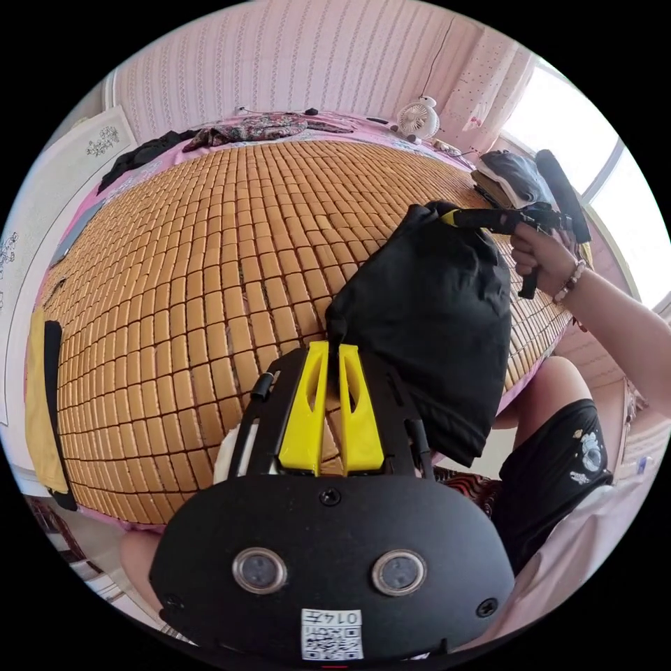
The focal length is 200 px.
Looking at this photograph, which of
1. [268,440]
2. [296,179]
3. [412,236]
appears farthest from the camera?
[296,179]

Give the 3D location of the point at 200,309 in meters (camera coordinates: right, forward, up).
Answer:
(-0.158, 0.190, 0.037)

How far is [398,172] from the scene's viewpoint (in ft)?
1.390

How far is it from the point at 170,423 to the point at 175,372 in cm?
5.4

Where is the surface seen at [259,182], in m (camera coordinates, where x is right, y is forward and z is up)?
(-0.162, 0.302, 0.324)

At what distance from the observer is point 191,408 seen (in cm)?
15.7

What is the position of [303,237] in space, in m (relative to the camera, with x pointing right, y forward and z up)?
(-0.051, 0.255, 0.149)

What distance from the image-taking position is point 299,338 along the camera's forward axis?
201 millimetres

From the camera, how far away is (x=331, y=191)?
320 millimetres

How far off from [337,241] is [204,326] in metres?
0.209

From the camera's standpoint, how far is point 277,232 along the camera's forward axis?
25.3 centimetres

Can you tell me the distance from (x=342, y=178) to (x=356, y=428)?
48.7 cm

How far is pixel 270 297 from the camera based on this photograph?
212 mm

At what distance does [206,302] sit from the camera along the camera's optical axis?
19.4cm

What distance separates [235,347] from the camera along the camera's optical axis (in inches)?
7.25

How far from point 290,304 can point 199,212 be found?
0.881 ft

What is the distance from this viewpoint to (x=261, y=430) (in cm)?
6.8

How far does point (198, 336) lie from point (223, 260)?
10.7 centimetres

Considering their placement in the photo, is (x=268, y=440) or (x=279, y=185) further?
(x=279, y=185)

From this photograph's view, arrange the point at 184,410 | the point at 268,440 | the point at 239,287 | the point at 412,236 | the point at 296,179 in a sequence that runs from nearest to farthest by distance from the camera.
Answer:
the point at 268,440
the point at 184,410
the point at 239,287
the point at 412,236
the point at 296,179

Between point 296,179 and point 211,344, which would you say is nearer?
point 211,344

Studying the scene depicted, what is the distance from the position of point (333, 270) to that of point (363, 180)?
31.2 centimetres

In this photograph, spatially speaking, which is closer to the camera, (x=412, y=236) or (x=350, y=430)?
(x=350, y=430)
